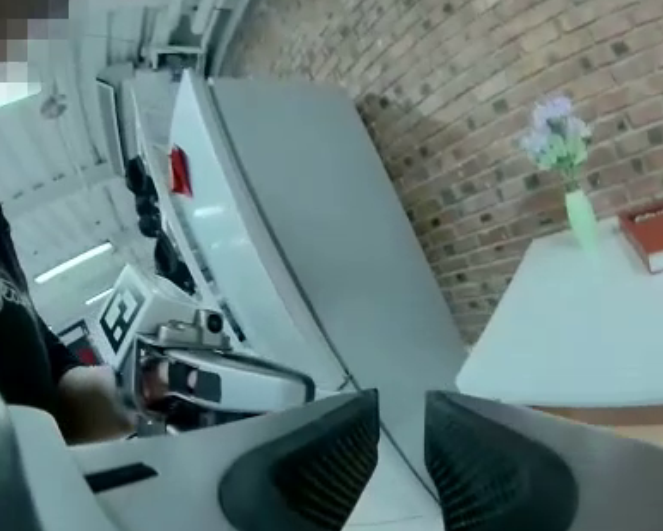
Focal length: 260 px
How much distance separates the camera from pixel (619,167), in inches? 15.4 inches
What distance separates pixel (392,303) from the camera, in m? 0.783 metres
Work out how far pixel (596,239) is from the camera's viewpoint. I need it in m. 0.375 metres
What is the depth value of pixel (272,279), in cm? 59.1 centimetres
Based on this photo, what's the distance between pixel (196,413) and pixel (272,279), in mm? 411 millimetres
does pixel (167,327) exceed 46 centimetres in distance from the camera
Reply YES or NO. NO
